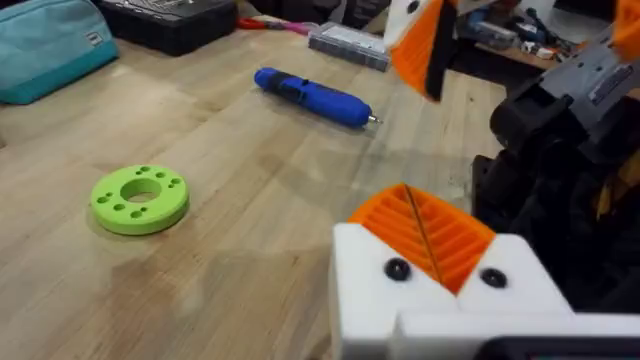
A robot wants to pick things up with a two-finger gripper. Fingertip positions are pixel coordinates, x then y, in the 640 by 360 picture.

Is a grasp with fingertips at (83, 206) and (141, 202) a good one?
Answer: Yes

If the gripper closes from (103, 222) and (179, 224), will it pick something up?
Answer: No

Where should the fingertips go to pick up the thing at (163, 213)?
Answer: [[141, 199], [141, 250]]

